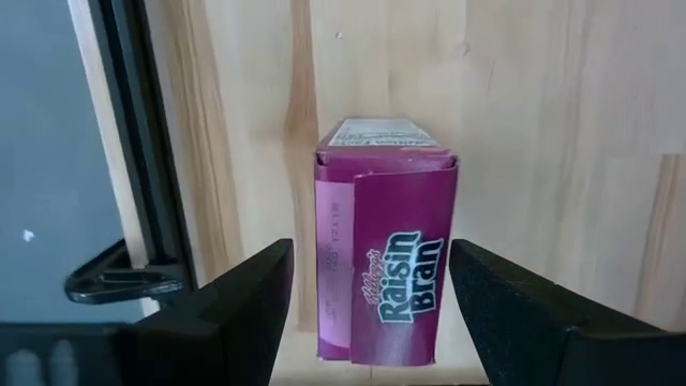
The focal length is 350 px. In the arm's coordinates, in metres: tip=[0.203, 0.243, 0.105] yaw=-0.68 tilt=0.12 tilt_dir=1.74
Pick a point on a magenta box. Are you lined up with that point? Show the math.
Magenta box: at (385, 252)
Going straight down, the gripper lands at: (377, 256)
Offset right in the image ~ 0.002 m
Offset up in the image ~ 0.005 m
Image right, in the arm's axes = (cos(yaw), sin(yaw)) = (cos(-0.68), sin(-0.68)) = (0.778, -0.629)
Image up, in the arm's axes = (-sin(yaw), cos(yaw)) = (0.629, 0.778)
Move = offset right * image right + offset up * image up = 0.002 * (0.778, -0.629) + 0.005 * (0.629, 0.778) = (0.005, 0.003) m
Goal = tip + move = (0.203, 0.243) + (0.005, 0.003) = (0.208, 0.246) m
Distance to move = sqrt(0.005**2 + 0.003**2) = 0.006 m
Lined up (within 0.02 m)? 0.006 < 0.02, so yes
